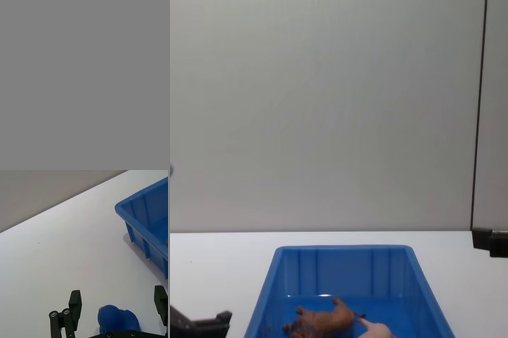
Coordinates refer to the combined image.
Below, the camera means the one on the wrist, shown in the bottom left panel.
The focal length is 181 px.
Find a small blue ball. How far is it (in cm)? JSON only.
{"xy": [118, 320], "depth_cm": 17.4}
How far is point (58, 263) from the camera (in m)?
0.322
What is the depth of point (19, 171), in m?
0.433
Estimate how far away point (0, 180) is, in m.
0.425
